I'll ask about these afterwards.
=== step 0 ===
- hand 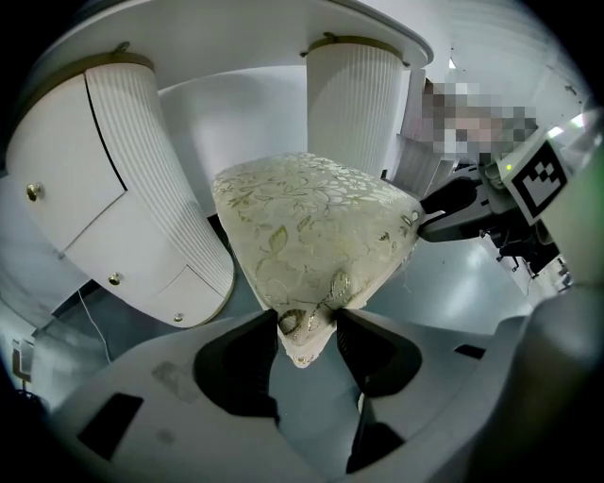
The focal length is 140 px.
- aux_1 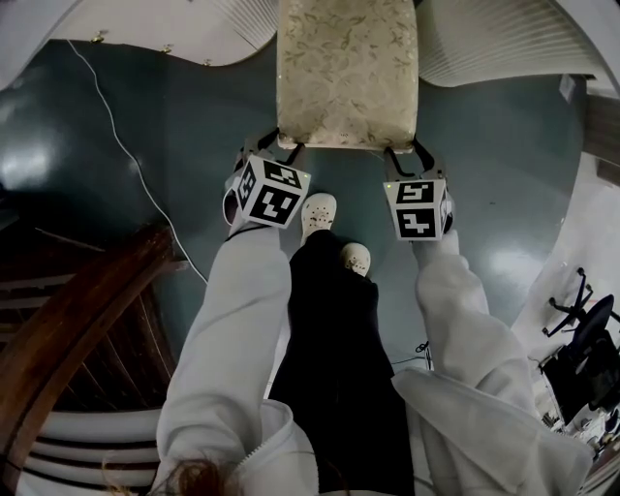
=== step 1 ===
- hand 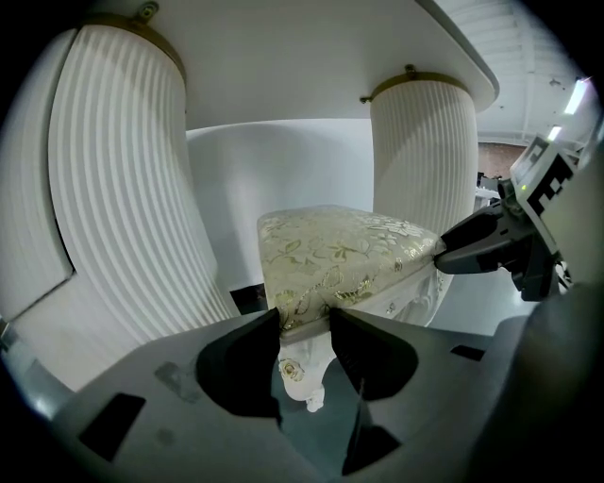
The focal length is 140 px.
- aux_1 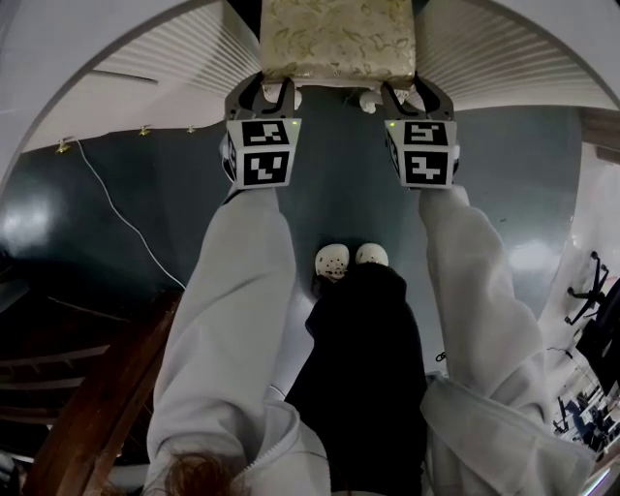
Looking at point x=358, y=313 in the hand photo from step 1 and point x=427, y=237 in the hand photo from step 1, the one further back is point x=427, y=237 in the hand photo from step 1.
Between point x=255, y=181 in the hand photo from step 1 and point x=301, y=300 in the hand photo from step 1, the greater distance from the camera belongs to point x=255, y=181 in the hand photo from step 1.
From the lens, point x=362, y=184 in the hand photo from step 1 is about 25 in away.
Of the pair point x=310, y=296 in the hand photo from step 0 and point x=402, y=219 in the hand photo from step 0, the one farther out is point x=402, y=219 in the hand photo from step 0.
